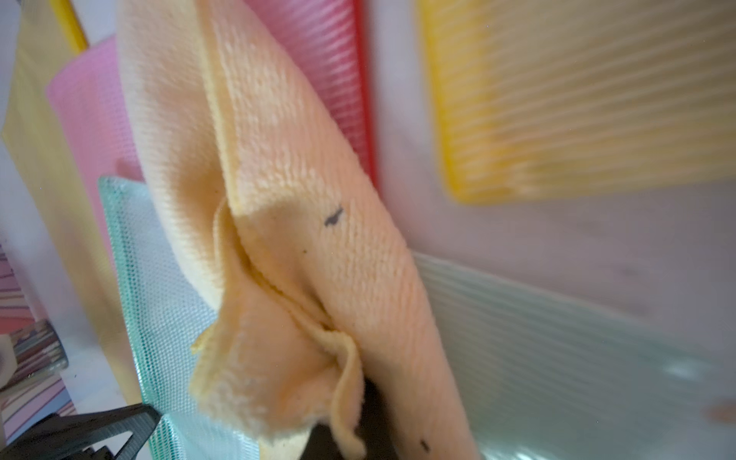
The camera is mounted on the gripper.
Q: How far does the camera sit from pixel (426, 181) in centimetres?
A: Pixel (426, 181) sits about 7.0 centimetres away.
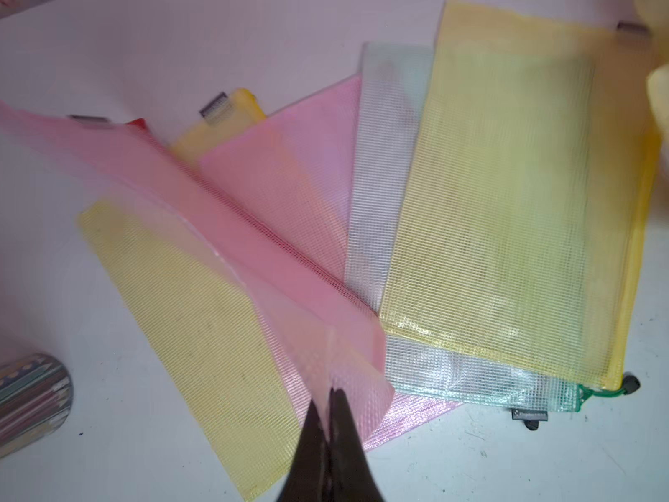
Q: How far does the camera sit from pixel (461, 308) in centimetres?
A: Pixel (461, 308) sits about 28.6 centimetres away.
